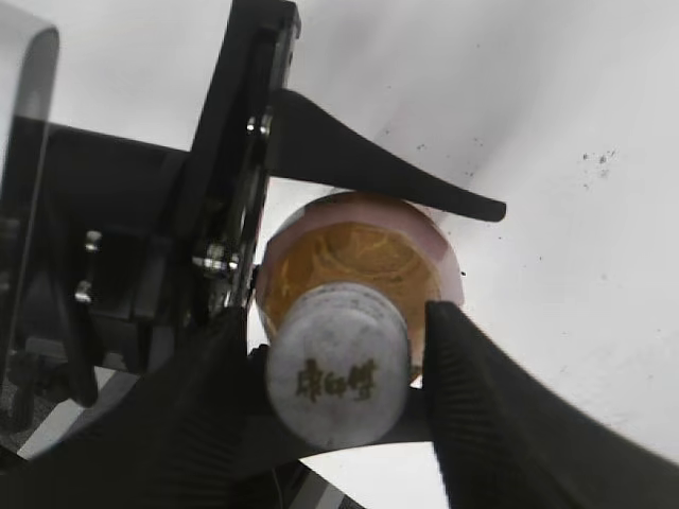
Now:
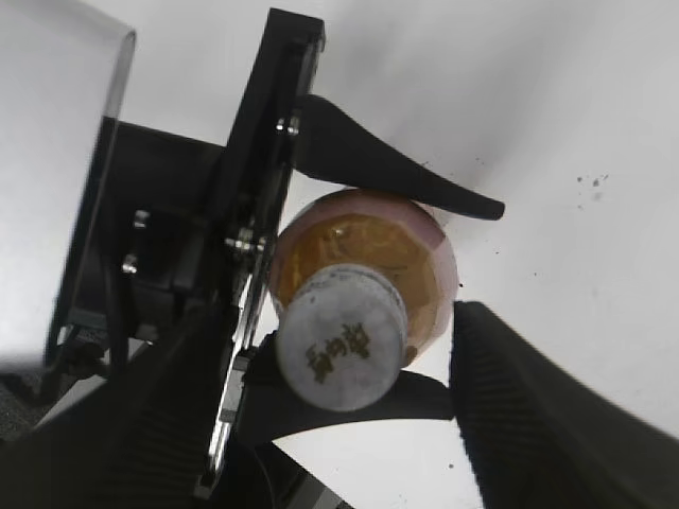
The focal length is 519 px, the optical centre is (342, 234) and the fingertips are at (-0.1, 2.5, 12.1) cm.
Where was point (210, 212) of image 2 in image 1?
[173, 230]
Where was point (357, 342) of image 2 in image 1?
[355, 375]
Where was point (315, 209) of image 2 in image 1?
[307, 215]
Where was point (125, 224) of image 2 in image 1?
[77, 246]
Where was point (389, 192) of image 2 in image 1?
[377, 194]
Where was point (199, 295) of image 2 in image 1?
[166, 322]
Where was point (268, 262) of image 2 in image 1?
[251, 274]
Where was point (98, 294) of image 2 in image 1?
[51, 323]
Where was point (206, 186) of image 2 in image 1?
[168, 199]
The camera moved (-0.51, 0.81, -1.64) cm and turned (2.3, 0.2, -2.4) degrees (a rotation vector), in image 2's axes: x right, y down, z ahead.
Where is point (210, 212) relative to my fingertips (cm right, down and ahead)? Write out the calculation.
Match in image 1: (173, 230)
Lens distortion: small
Without the rotation = (173, 230) rotated by (-2.3, -0.2, 2.4) degrees = (171, 244)
Shift in x = 171 − 210 = -39 px
Pixels from centre = 171 − 342 = -171 px
Depth = (focal length × move right − pixels from centre × move ahead) / shift = (519 × (-0.51) − (-171) × (-1.64)) / (-39) = (-264.69 − 280.44) / (-39) = -545.13 / (-39) = 14.0 cm
Right of the camera = (x − centre x) × depth / focal length = (210 − 342) × 14.0 / 519 = -3.6 cm
Down from the camera = (y − centre y) × depth / focal length = (212 − 234) × 14.0 / 519 = -0.6 cm
Offset = (right, down, depth) − fingertips = (-3.6, -0.6, 14.0) − (-0.1, 2.5, 12.1) = (-3.5, -3.1, 1.9) cm
Between the fingers? no
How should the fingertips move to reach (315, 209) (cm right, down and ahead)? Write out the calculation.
Match in image 1: (307, 215)
Lens distortion: small
Without the rotation = (307, 215) rotated by (-2.3, -0.2, 2.4) degrees = (306, 234)
Shift in y = 234 − 209 = 25 px
Pixels from centre = 234 − 234 = 0 px
Depth = (focal length × move down − pixels from centre × move ahead) / shift = (519 × 0.81 − 0 × (-1.64)) / 25 = (420.39 − 0) / 25 = 420.39 / 25 = 16.8 cm
Right of the camera = (x − centre x) × depth / focal length = (315 − 342) × 16.8 / 519 = -0.9 cm
Down from the camera = (y − centre y) × depth / focal length = (209 − 234) × 16.8 / 519 = -0.8 cm
Offset = (right, down, depth) − fingertips = (-0.9, -0.8, 16.8) − (-0.1, 2.5, 12.1) = (-0.8, -3.3, 4.7) cm
Between the fingers? no
